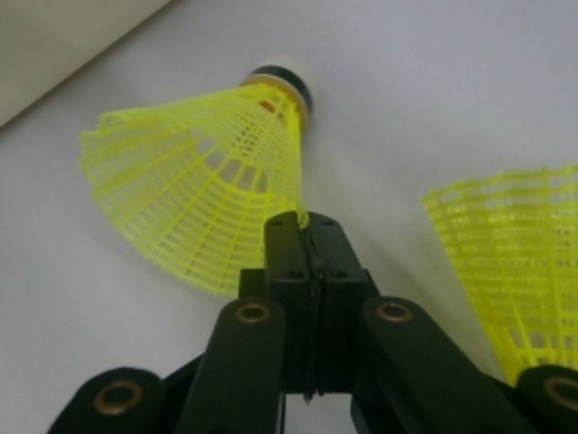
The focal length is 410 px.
Operator: pixel 120,294 further than 6 centimeters from cam
Options: Yes | No
Robot: Yes
Operator: Depth reading at pixel 105,353?
Options: 23.0 centimeters | 40.7 centimeters | 13.0 centimeters | 7.3 centimeters
Robot: 13.0 centimeters
Operator: I need to know: is pixel 531,120 over 9 centimeters from the camera?
Options: Yes | No
Robot: Yes
Operator: I wonder if pixel 451,112 is further away from the camera than pixel 281,118.
Options: No | Yes
Robot: Yes
Operator: Checking: how far is pixel 451,112 from pixel 531,120?
Options: 2.7 centimeters | 1.3 centimeters
Robot: 2.7 centimeters
Operator: depth from camera for pixel 249,122
Options: 8.2 centimeters | 11.5 centimeters | 16.2 centimeters
Robot: 11.5 centimeters
Operator: Between pixel 35,55 and pixel 281,118, what's the distance?
Options: 5.2 centimeters | 10.4 centimeters
Robot: 10.4 centimeters
